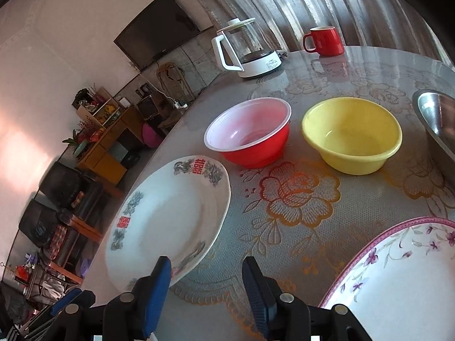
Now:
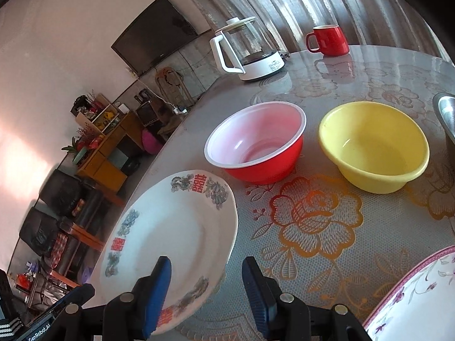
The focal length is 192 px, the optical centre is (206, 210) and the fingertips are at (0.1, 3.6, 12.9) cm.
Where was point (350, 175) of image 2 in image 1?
[330, 159]
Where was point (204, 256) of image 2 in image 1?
[202, 227]
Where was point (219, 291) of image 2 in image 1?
[215, 257]
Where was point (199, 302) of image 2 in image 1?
[196, 261]
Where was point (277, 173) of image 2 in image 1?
[266, 157]
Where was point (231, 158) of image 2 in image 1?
[227, 144]
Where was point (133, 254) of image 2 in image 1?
[138, 232]
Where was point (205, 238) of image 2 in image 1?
[203, 211]
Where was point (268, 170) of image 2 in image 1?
[258, 153]
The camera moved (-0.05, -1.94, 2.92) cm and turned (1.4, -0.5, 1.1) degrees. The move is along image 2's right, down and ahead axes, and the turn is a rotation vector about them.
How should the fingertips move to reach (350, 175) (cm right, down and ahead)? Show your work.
Same point in image 1: (330, 159)
Lens distortion: too large to triangulate
Depth ≈ 12.0 cm
Right of the camera ≈ 11.6 cm
Down from the camera ≈ -2.7 cm
From the fingertips = (right, down, depth) - fingertips = (11.6, -2.7, 12.0) - (0.1, 3.6, 12.9) = (11.5, -6.3, -0.9) cm
Would the fingertips close on that exact spot? no
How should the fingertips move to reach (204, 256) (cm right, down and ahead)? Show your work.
Same point in image 1: (202, 227)
Lens distortion: small
Without the rotation = (202, 227) rotated by (-1.4, 0.5, -1.1) degrees = (204, 232)
Parallax in y = 232 - 256 = -24 px
Pixels from centre = 232 - 210 = 22 px
Depth = (focal length * move down - pixels from centre * move ahead) / parallax = (192 * (-1.94) - 22 * 2.92) / (-24) = (-372.48 - 64.24) / (-24) = -436.72 / (-24) = 18.2 cm
Right of the camera = (x - centre x) * depth / focal length = (204 - 206) * 18.2 / 192 = -0.2 cm
Down from the camera = (y - centre y) * depth / focal length = (256 - 210) * 18.2 / 192 = 4.4 cm
From the fingertips = (right, down, depth) - fingertips = (-0.2, 4.4, 18.2) - (0.1, 3.6, 12.9) = (-0.3, 0.8, 5.3) cm
Would the fingertips close on that exact spot? no
